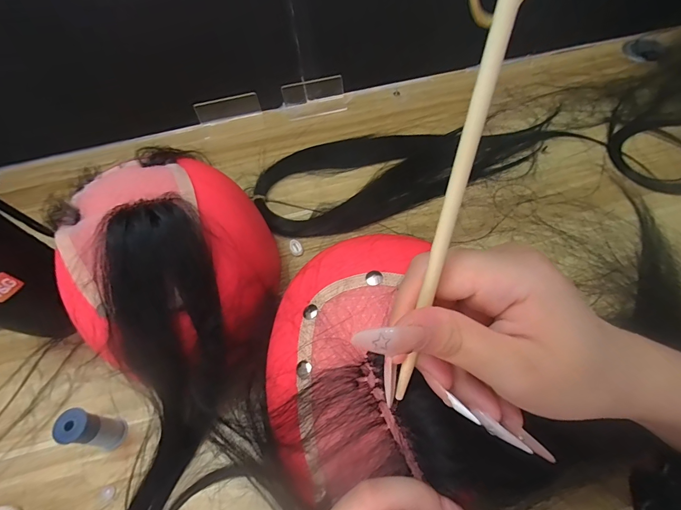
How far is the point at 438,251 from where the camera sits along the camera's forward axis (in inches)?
5.22

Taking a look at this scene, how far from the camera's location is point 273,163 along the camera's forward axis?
0.43 meters

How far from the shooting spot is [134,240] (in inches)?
8.80

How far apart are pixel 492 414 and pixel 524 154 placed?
34.2cm

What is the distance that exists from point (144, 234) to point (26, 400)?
210 millimetres

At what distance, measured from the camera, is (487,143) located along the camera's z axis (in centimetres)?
41.8

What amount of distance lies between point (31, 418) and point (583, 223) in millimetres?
520

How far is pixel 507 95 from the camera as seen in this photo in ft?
1.50

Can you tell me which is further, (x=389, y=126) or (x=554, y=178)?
(x=389, y=126)

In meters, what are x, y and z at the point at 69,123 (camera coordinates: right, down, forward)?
(-0.395, -0.193, 0.525)

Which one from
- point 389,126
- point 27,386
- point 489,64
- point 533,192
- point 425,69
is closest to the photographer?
point 489,64

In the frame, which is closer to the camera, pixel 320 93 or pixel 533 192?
pixel 533 192

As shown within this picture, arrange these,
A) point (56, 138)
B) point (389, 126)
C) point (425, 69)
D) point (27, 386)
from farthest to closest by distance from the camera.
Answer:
1. point (425, 69)
2. point (56, 138)
3. point (389, 126)
4. point (27, 386)

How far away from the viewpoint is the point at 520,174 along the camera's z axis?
0.39m

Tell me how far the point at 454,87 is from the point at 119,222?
43.6 centimetres

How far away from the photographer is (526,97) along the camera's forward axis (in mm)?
455

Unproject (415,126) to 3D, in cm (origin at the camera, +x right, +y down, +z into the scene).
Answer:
(9.2, -15.6, 43.7)

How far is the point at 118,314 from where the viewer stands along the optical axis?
0.732 ft

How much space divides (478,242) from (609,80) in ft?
1.11

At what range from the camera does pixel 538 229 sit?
0.35m

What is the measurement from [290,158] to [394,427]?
336 millimetres

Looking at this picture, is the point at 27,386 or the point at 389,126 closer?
the point at 27,386

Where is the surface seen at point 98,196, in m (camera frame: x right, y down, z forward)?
(-0.169, -0.041, 0.251)
